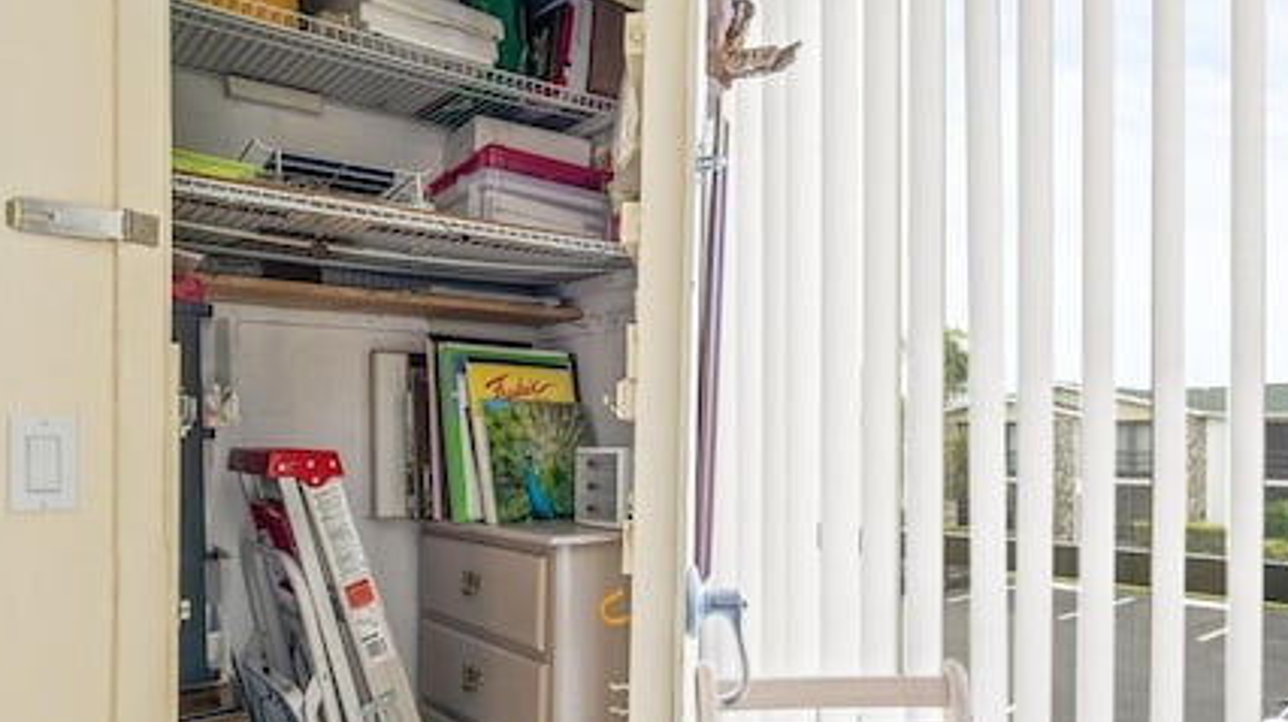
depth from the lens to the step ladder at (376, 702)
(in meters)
2.124 meters
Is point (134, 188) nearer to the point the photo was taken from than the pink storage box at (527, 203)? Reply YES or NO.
YES
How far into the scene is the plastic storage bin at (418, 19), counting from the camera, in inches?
79.2 inches
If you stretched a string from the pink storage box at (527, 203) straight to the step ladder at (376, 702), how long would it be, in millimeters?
1048 millimeters
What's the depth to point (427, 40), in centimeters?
202.2 centimeters
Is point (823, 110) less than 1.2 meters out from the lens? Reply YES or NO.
NO
